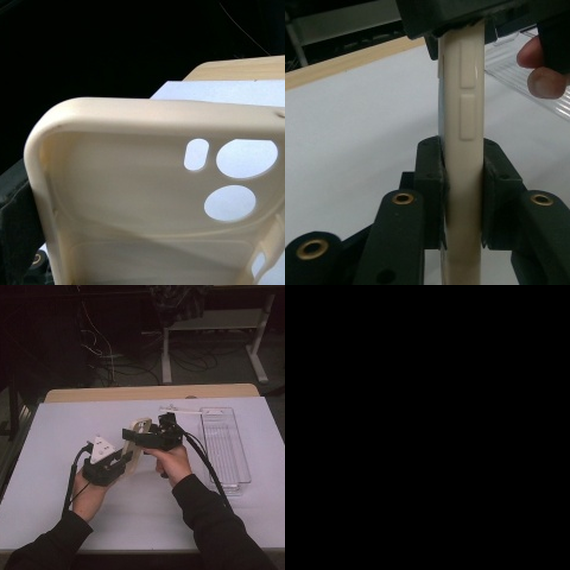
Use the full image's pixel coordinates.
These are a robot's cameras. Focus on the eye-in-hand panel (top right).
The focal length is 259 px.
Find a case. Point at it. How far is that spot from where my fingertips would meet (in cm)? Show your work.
Where the fingertips would meet: pixel (455, 159), depth ≈ 11.4 cm
Case: pixel (464, 119), depth ≈ 8.4 cm
Forward = object depth - fingertip depth = 8.4 - 11.4 = -3.0 cm
Right of the fingertips ≈ 0.1 cm
Down from the fingertips ≈ -1.5 cm
Straight-line distance = sqrt(forward^2 + right^2 + down^2) = sqrt((-3.0)^2 + 0.1^2 + (-1.5)^2) = 3.4 cm
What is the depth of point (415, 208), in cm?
6.8
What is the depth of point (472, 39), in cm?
8.0
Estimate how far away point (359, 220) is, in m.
0.20
